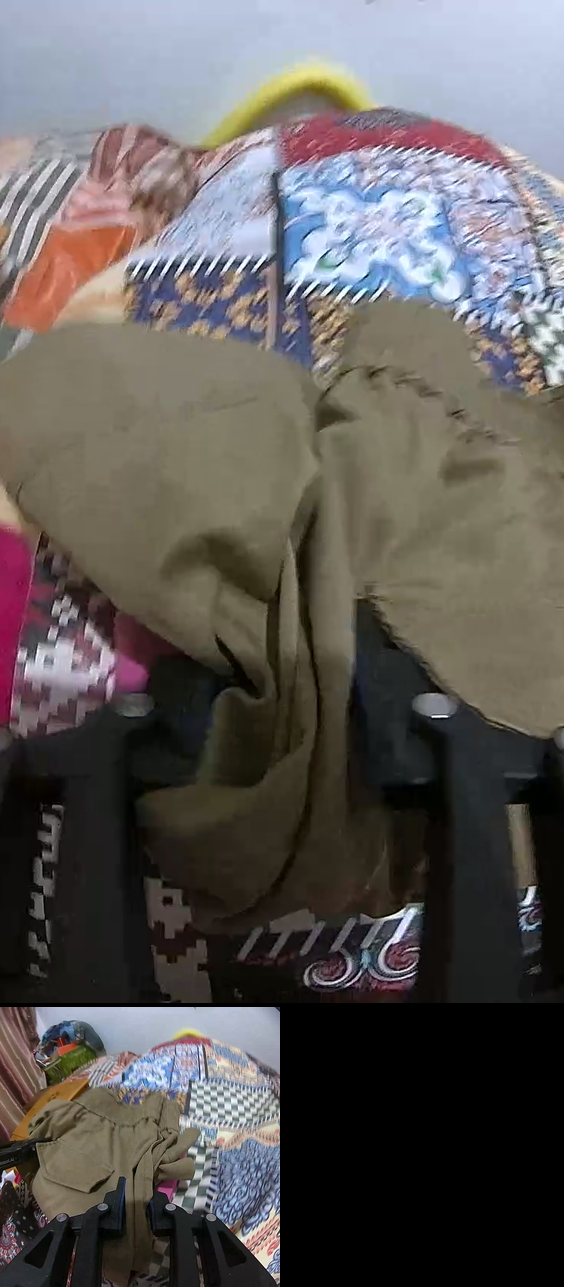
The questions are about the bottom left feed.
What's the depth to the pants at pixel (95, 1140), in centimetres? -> Close to 15.8 cm.
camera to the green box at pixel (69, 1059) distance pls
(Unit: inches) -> Approximately 36.0 in.
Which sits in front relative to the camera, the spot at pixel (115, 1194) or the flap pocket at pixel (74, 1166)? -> The nearer one is the spot at pixel (115, 1194).
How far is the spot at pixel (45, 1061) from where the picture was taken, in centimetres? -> It's about 93.9 cm away.
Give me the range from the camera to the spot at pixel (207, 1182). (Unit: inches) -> That's 5.6 in.
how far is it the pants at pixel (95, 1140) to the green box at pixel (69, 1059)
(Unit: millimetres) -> It's about 1262 mm.
